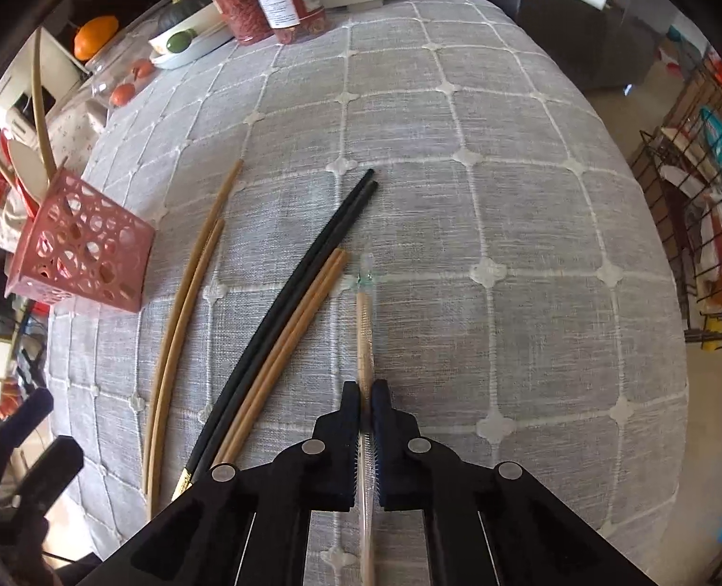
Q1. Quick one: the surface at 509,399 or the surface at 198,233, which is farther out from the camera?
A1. The surface at 198,233

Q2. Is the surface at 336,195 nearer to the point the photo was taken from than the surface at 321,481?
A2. No

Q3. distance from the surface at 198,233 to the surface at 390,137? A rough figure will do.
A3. 13 centimeters

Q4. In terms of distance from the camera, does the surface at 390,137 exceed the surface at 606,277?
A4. Yes

